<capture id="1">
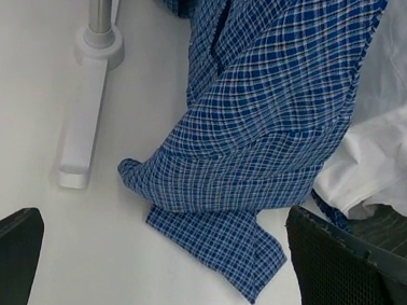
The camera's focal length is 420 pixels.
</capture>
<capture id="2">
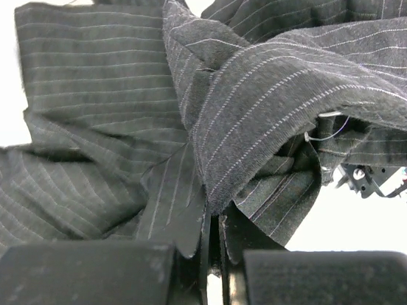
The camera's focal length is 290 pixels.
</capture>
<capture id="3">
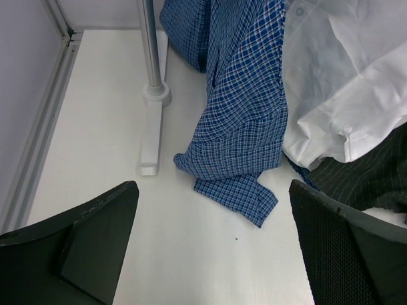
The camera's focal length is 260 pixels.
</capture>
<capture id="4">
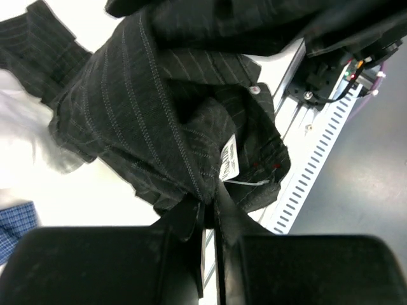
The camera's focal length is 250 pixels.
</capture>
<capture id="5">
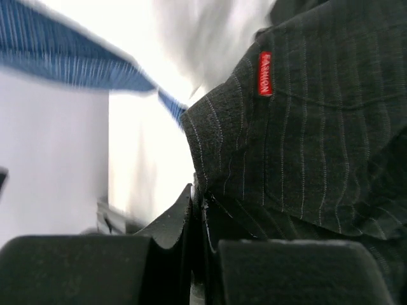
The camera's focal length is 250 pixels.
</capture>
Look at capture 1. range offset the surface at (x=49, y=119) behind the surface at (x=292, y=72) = 24.1 cm
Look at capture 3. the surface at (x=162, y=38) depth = 61.9 cm
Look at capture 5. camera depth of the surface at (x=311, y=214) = 17.2 cm
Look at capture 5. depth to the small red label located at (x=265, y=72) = 18.5 cm
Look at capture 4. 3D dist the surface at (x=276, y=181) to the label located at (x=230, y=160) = 5.5 cm
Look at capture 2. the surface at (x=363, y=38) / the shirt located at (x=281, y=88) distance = 9.7 cm
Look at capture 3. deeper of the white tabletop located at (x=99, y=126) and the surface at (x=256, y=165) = The white tabletop located at (x=99, y=126)
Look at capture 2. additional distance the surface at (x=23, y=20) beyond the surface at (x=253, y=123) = 14.7 cm
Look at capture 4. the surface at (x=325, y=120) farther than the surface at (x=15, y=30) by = 10.1 cm
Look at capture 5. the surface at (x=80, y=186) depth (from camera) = 70.8 cm
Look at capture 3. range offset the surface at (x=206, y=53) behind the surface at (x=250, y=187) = 13.5 cm
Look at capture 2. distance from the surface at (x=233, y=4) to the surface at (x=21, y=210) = 25.9 cm
